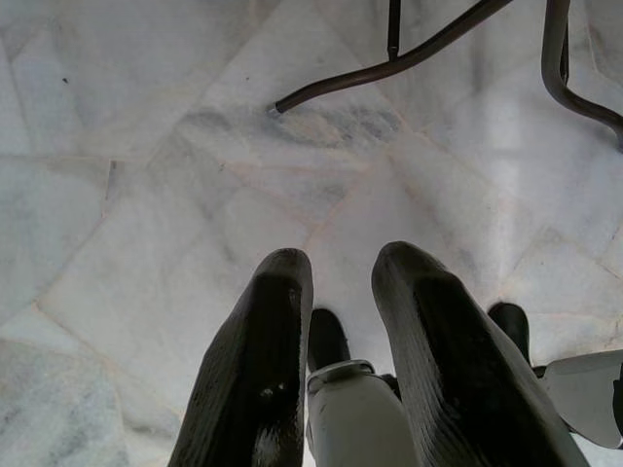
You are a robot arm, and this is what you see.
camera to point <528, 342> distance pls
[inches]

About 26.1 inches

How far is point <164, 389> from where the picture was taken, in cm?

About 67.0 centimetres

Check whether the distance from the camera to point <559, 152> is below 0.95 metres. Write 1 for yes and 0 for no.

1

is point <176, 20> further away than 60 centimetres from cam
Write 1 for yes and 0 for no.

1

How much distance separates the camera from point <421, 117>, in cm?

About 72.0 centimetres

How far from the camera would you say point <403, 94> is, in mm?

About 725 millimetres

